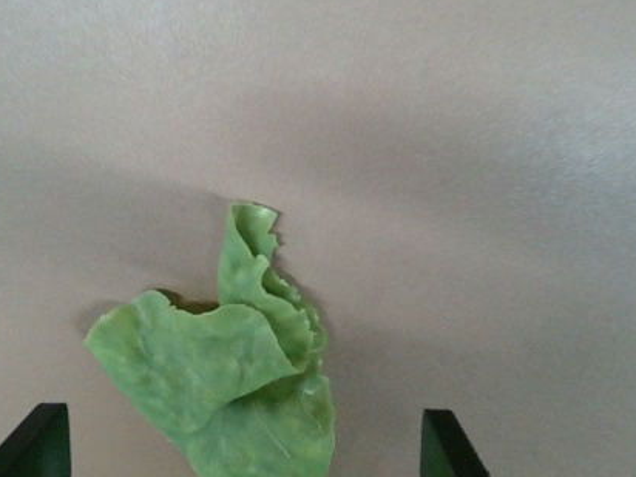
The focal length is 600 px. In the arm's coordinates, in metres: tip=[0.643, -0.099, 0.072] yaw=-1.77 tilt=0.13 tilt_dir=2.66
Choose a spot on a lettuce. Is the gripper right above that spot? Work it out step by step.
Lettuce: at (235, 382)
Spot straight below the gripper: (262, 344)
Gap right in the picture ~ -0.012 m
Gap up in the picture ~ -0.018 m
Picture right, in the arm's axes = (cos(yaw), sin(yaw)) = (cos(-1.77), sin(-1.77)) = (-0.198, -0.980)
Picture up, in the arm's axes = (-sin(yaw), cos(yaw)) = (0.980, -0.198)
Move = gap right * picture right + gap up * picture up = -0.012 * (-0.198, -0.980) + (-0.018) * (0.980, -0.198) = (-0.015, 0.015) m
Target = tip + move = (0.643, -0.099) + (-0.015, 0.015) = (0.628, -0.084) m
Length of the move = sqrt((-0.015)**2 + 0.015**2) = 0.021 m
Lined up (within 0.02 m)? 0.021 >= 0.02, so no
